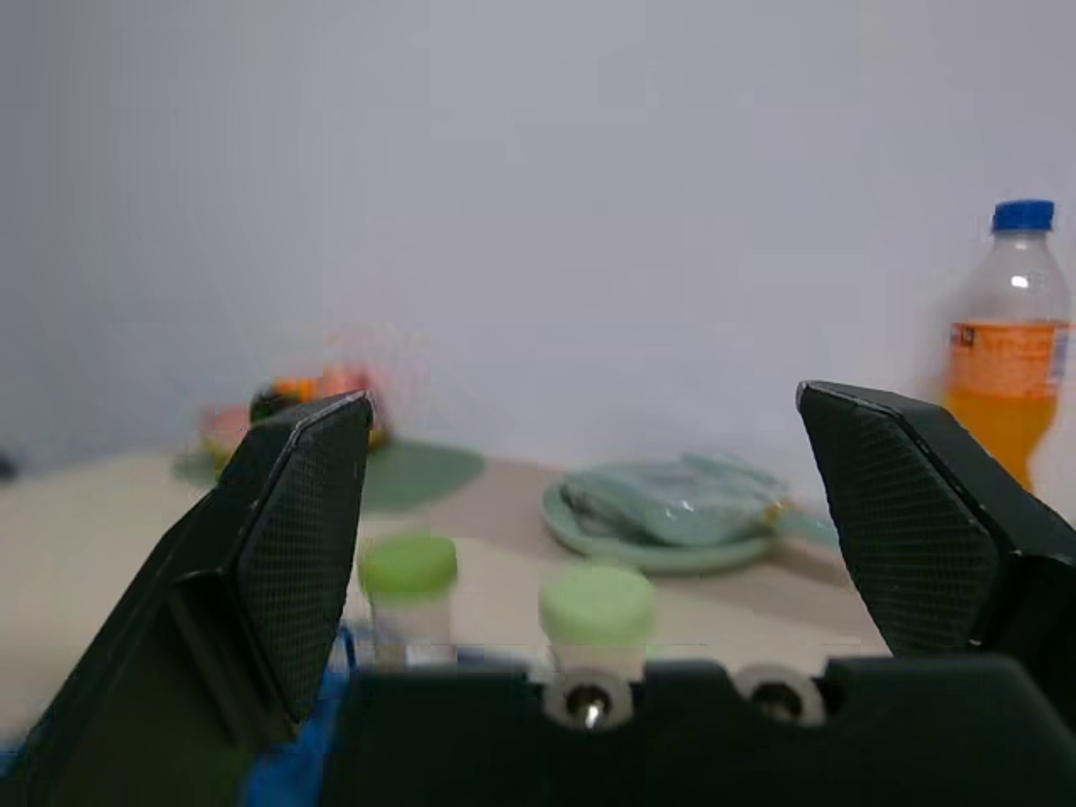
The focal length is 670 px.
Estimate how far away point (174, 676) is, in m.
0.058
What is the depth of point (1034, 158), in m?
0.447
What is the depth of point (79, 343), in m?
1.003
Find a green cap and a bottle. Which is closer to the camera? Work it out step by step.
Green cap: pixel (599, 606), depth ~ 19.3 cm
Bottle: pixel (409, 572), depth ~ 21.9 cm
Comparison: 19.3 < 21.9
Closer to the camera: green cap
